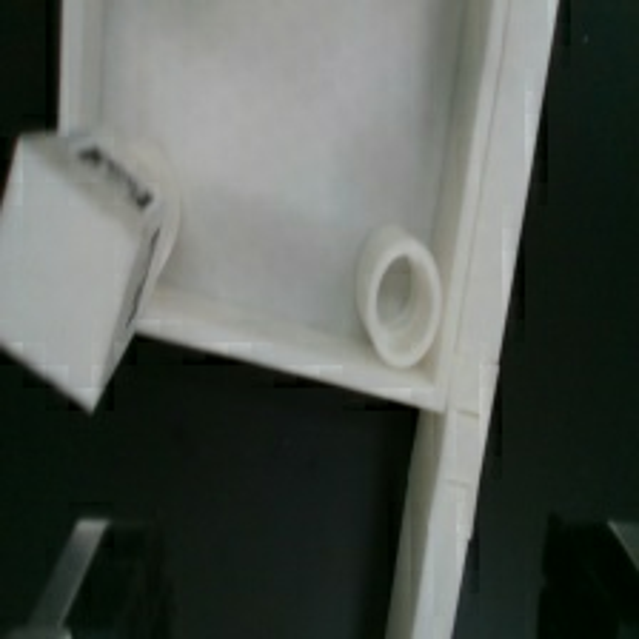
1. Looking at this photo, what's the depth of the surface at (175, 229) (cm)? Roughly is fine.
19 cm.
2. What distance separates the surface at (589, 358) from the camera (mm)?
Roughly 243 mm.
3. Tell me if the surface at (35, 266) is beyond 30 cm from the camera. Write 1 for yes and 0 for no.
0
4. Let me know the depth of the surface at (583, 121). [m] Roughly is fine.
Approximately 0.22 m.
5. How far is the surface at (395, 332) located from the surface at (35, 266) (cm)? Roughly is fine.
About 14 cm apart.
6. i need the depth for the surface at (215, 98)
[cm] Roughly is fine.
20 cm.
